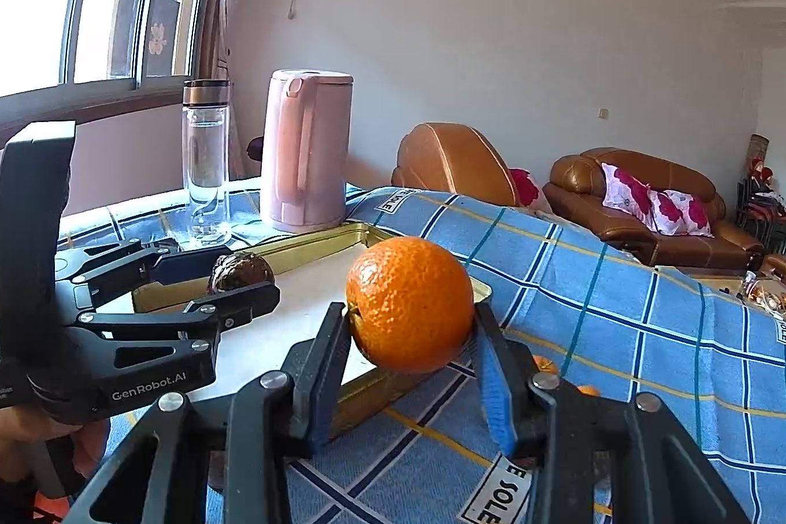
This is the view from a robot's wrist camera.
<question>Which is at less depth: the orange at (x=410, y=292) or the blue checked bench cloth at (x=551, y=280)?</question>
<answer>the orange</answer>
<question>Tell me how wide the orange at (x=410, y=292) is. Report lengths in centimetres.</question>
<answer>3.8 cm</answer>
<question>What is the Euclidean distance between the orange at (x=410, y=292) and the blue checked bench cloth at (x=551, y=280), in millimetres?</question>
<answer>349 mm</answer>
